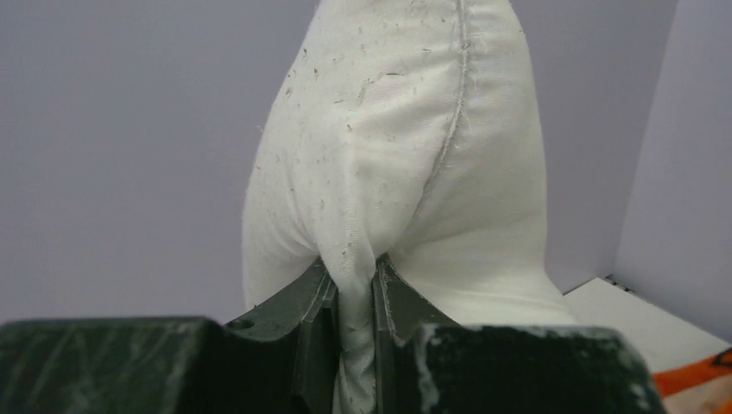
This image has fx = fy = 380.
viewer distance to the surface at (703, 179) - 727 mm.
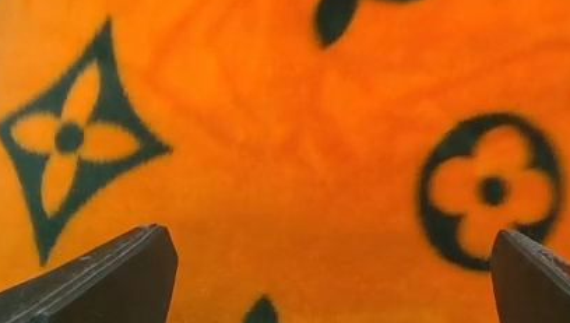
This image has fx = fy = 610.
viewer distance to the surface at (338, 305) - 202 mm.
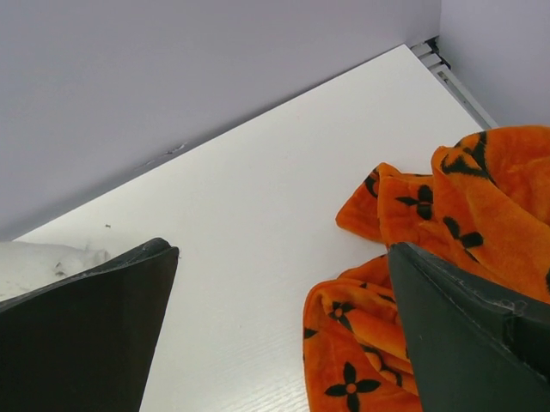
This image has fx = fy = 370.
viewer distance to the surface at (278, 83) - 596 mm.
